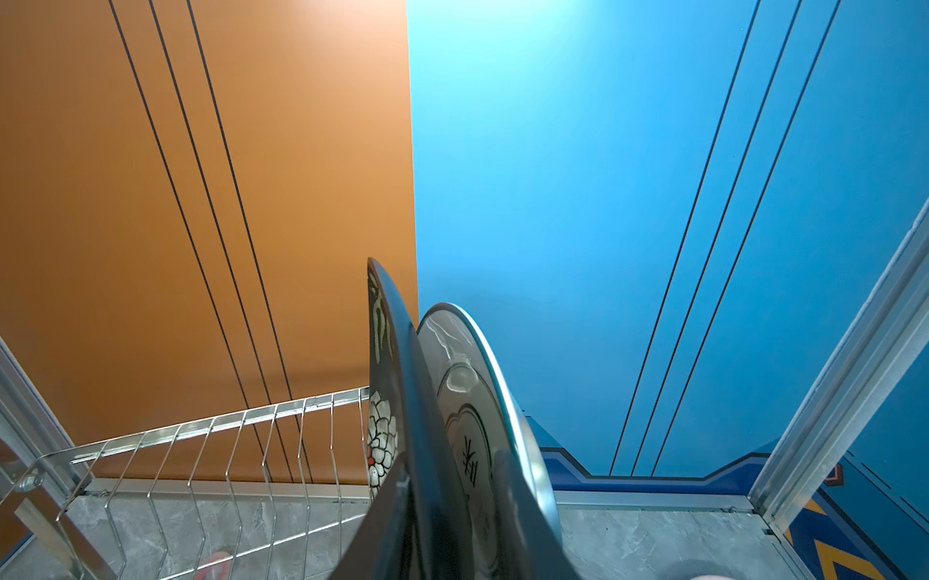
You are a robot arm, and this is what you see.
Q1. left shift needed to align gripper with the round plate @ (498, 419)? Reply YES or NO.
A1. NO

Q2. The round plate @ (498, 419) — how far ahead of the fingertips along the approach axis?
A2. ~2.0 cm

